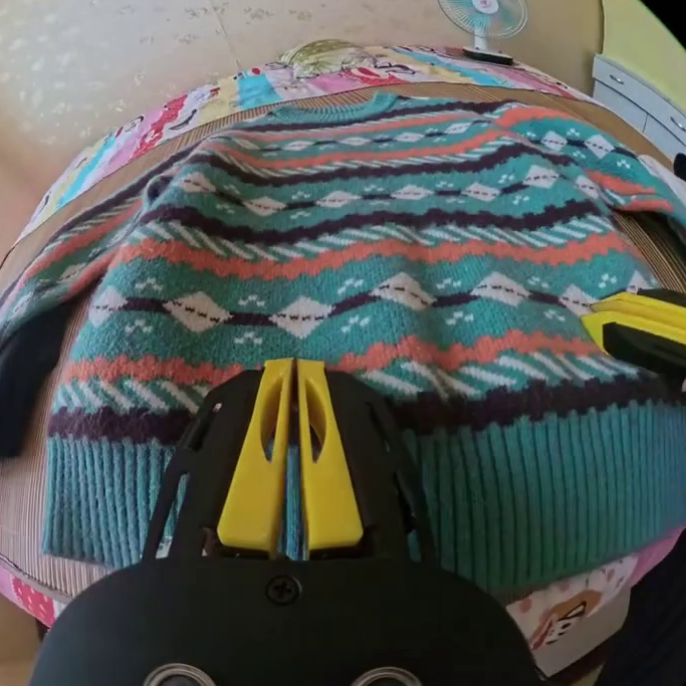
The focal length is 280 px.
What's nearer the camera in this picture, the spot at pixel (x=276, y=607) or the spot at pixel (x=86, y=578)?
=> the spot at pixel (x=276, y=607)
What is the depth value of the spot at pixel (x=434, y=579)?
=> approx. 4.7 centimetres
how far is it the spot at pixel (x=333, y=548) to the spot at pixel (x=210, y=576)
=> approx. 3.0 centimetres
